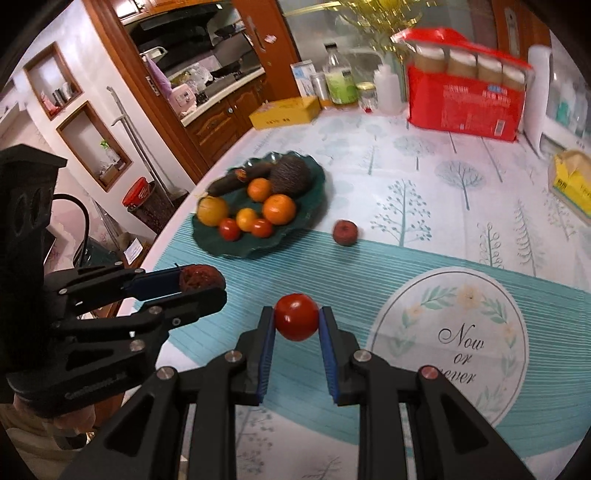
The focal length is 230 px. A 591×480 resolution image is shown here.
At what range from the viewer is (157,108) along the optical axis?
0.798 metres

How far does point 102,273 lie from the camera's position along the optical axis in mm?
121

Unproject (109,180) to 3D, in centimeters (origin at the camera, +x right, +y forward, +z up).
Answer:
(-122.4, 103.9, 48.4)

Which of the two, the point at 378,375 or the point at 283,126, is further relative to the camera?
the point at 283,126

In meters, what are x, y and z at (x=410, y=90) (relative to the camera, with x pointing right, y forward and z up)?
(0.231, 0.325, 0.332)

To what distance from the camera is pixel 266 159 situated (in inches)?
16.24

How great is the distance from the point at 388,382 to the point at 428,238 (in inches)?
9.36

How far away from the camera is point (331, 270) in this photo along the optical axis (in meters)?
0.268

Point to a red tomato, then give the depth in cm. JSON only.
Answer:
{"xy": [296, 316], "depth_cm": 11.7}

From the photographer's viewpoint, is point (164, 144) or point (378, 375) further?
point (164, 144)

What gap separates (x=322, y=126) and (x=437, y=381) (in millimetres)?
552

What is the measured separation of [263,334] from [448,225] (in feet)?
0.898

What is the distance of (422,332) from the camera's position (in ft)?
0.644

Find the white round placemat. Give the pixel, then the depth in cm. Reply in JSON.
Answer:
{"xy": [454, 343], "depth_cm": 17.6}

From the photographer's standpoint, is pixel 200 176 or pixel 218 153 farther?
pixel 218 153

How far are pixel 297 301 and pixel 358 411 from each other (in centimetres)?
14.8

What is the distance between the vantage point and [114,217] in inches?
45.33

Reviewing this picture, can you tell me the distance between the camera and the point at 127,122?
2.843 ft

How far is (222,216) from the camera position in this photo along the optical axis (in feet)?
1.138
